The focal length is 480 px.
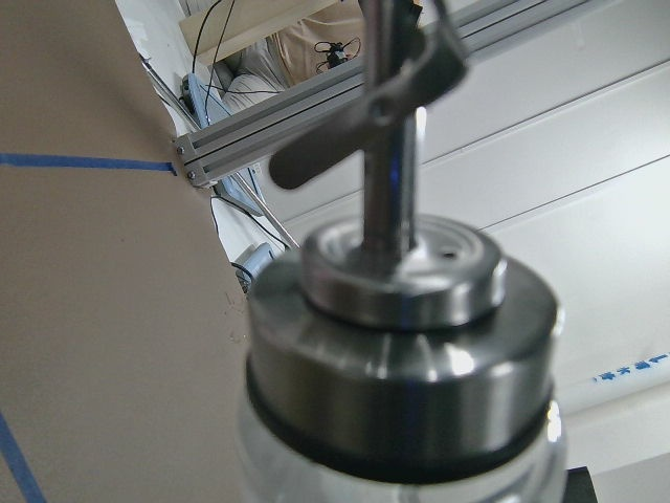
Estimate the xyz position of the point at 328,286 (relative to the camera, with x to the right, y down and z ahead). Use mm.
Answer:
(-3, 12, 161)

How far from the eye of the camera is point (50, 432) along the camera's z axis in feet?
0.93

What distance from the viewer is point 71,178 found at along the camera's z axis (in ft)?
1.28

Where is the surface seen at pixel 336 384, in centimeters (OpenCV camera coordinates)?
(0.0, 4.1, 14.7)

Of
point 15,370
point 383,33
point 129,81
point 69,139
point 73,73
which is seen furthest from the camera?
point 129,81

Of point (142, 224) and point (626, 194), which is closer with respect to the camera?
point (142, 224)

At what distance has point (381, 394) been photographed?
0.14m

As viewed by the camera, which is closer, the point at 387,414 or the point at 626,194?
the point at 387,414

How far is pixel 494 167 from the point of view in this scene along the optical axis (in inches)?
96.33

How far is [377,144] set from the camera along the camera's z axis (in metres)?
0.15

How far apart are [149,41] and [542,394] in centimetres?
99.2

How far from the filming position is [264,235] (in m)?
1.20

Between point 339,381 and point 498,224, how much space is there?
8.190 ft

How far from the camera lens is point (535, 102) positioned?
7.762 feet

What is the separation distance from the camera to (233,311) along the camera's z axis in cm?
59.6

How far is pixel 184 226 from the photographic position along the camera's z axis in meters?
0.56

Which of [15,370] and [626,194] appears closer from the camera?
[15,370]

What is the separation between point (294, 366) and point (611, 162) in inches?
104.80

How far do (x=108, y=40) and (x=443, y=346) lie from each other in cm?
56.4

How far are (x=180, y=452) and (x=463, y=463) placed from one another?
30.5cm

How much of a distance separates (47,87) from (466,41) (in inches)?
16.59

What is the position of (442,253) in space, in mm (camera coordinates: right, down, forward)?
(38, 1, 175)

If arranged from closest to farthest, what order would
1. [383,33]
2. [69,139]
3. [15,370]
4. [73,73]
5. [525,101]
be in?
[383,33] < [15,370] < [69,139] < [73,73] < [525,101]
